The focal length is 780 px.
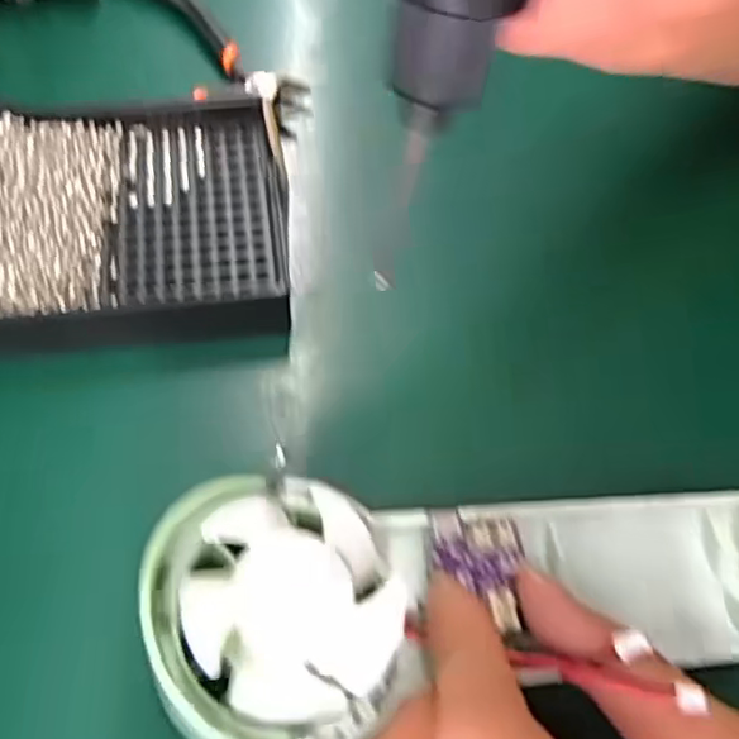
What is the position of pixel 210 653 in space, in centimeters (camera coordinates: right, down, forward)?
(-3.3, 5.8, 16.1)

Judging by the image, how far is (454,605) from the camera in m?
0.184

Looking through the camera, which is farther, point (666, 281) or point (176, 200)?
point (666, 281)

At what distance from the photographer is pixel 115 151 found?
0.270 metres

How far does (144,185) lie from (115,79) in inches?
3.85

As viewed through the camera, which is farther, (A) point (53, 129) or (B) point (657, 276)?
(B) point (657, 276)

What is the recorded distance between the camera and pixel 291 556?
0.176m

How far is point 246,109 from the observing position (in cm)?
28.0

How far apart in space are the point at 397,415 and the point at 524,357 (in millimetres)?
56

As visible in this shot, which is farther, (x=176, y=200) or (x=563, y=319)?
(x=563, y=319)

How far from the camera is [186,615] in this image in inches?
6.51

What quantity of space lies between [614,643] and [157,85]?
11.18 inches

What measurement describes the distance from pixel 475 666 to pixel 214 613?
5.5 cm

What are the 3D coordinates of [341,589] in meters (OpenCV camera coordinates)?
(-0.007, 0.049, 0.176)

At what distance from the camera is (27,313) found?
234 millimetres

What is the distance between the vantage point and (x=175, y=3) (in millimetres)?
326

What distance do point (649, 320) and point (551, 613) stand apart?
0.539ft

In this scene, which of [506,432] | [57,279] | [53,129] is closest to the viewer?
[57,279]

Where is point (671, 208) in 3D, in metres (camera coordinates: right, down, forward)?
(0.118, -0.063, 0.310)

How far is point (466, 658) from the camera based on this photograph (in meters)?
0.168

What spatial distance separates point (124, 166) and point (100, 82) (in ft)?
0.297

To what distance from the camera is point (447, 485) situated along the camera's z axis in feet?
0.981

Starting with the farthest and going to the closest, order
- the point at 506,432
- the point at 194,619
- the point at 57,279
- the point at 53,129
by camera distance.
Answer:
the point at 506,432
the point at 53,129
the point at 57,279
the point at 194,619
